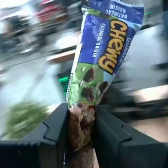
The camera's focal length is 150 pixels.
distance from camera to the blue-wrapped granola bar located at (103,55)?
9.4 centimeters.
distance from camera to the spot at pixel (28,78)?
385.2 centimeters.
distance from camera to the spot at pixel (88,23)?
9.5 centimeters.
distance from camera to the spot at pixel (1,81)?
412.9 centimeters.
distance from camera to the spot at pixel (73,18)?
414.4 centimeters.
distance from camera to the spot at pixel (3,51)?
449.3 centimeters.
